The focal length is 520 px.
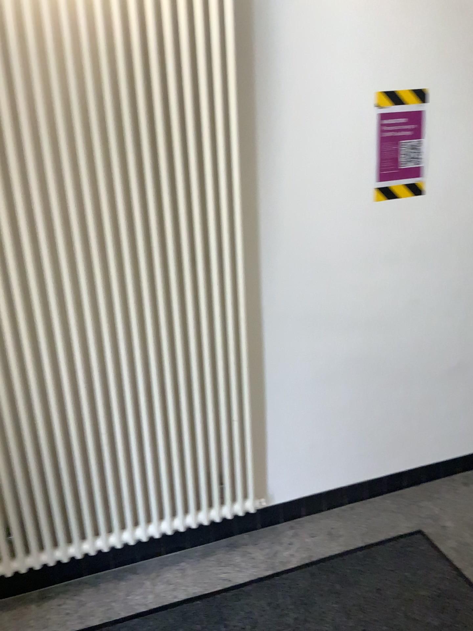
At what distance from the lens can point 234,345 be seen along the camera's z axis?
182cm

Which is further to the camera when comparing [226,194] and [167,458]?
[167,458]

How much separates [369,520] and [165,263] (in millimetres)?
1346

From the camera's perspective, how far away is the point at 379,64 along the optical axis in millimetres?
1760

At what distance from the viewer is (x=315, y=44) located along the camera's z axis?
168 centimetres

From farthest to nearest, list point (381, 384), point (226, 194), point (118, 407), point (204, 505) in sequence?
point (381, 384) > point (204, 505) > point (118, 407) > point (226, 194)

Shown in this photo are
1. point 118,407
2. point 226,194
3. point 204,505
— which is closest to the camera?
point 226,194

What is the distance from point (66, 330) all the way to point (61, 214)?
0.36 m

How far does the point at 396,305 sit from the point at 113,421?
1.15m

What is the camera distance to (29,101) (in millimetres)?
1438

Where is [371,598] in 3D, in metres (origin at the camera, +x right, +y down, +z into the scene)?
(0.46, 0.98, 1.77)

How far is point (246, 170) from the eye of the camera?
1729mm

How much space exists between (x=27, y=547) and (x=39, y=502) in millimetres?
167

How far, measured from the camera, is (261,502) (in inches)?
81.7

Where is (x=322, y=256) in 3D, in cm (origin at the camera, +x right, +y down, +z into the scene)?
(32, -19, 189)

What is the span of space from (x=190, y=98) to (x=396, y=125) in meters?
0.76

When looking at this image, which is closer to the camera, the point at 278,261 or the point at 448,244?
the point at 278,261

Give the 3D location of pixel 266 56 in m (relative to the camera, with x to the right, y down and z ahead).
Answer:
(0.10, -0.79, 1.64)

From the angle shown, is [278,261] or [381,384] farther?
[381,384]

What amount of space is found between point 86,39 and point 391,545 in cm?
201

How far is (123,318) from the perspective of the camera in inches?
66.7

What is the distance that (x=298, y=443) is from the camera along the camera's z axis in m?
2.09

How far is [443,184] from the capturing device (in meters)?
1.96
